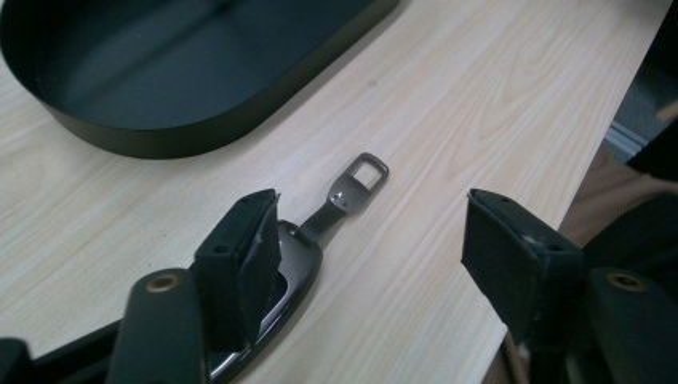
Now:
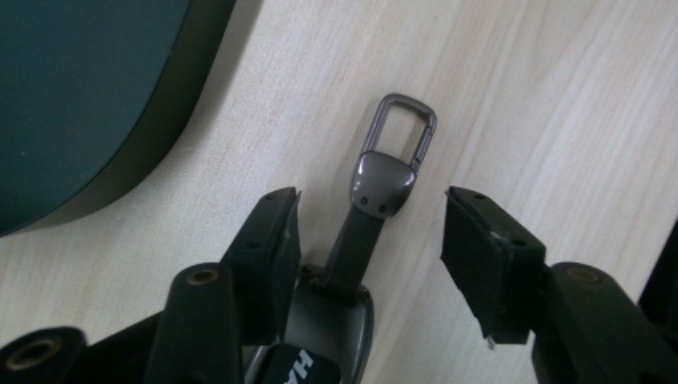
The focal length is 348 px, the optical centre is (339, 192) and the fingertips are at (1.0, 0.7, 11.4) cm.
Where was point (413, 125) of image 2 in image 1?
[375, 175]
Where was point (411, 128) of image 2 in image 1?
[373, 176]
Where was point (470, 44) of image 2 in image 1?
[416, 147]
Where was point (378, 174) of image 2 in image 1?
[349, 187]
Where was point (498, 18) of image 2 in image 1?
[433, 140]
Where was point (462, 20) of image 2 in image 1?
[414, 135]
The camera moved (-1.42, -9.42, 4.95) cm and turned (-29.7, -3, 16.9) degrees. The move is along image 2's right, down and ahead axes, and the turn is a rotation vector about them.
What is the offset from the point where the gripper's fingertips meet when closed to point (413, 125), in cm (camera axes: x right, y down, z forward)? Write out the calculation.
Match in image 1: (375, 175)
Lens distortion: small
With the camera's turn undone = (375, 175) rotated by (29.7, 3, -16.9) degrees = (364, -44)
Parallax in y = -44 - 125 = -169 px
Pixels from centre = -44 - 192 = -236 px
Depth = (focal length * move down - pixels from centre * move ahead) / parallax = (348 * (-9.42) - (-236) * 4.95) / (-169) = (-3278.16 - (-1168.2)) / (-169) = -2109.96 / (-169) = 12.5 cm
Right of the camera = (x - centre x) * depth / focal length = (413 - 339) * 12.5 / 348 = 2.7 cm
Down from the camera = (y - centre y) * depth / focal length = (125 - 192) * 12.5 / 348 = -2.4 cm
Offset = (right, down, depth) - fingertips = (2.7, -2.4, 12.5) - (1.0, 0.7, 11.4) = (1.7, -3.1, 1.1) cm
Is that point where the fingertips would close? no
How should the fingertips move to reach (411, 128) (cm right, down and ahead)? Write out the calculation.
Match in image 1: (373, 176)
Lens distortion: small
With the camera's turn undone = (373, 176) rotated by (29.7, 3, -16.9) degrees = (362, -41)
Parallax in y = -41 - 128 = -169 px
Pixels from centre = -41 - 192 = -233 px
Depth = (focal length * move down - pixels from centre * move ahead) / parallax = (348 * (-9.42) - (-233) * 4.95) / (-169) = (-3278.16 - (-1153.35)) / (-169) = -2124.81 / (-169) = 12.6 cm
Right of the camera = (x - centre x) * depth / focal length = (411 - 339) * 12.6 / 348 = 2.6 cm
Down from the camera = (y - centre y) * depth / focal length = (128 - 192) * 12.6 / 348 = -2.3 cm
Offset = (right, down, depth) - fingertips = (2.6, -2.3, 12.6) - (1.0, 0.7, 11.4) = (1.6, -3.0, 1.2) cm
Is that point where the fingertips would close? no
